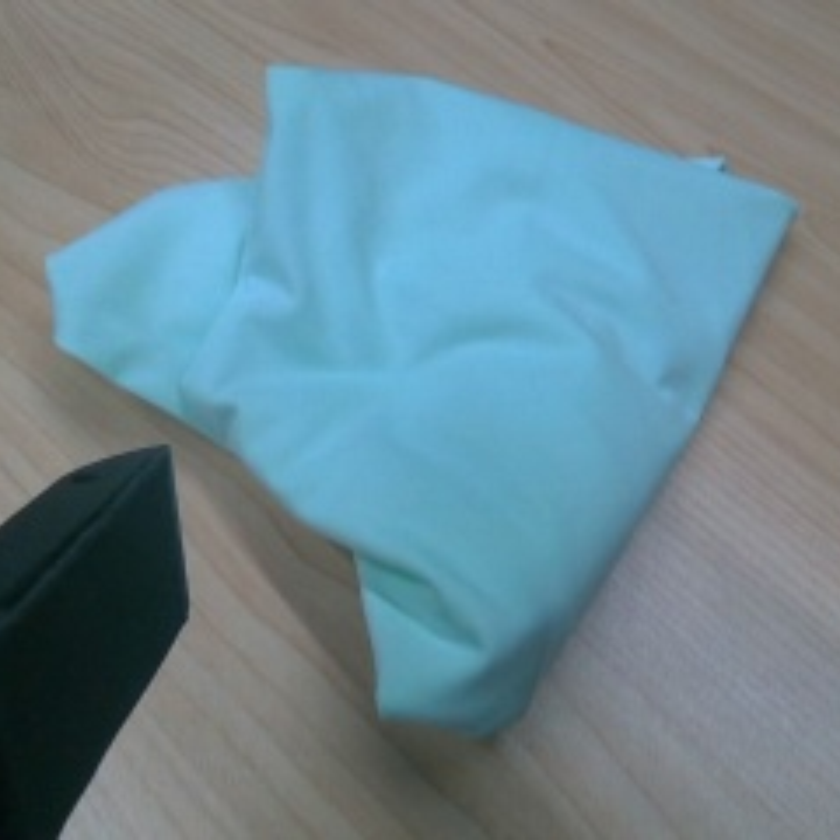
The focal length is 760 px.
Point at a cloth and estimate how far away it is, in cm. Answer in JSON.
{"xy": [463, 369], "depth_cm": 16.8}
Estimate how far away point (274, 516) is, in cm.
17.5
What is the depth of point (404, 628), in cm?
13.5
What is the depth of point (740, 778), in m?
0.152
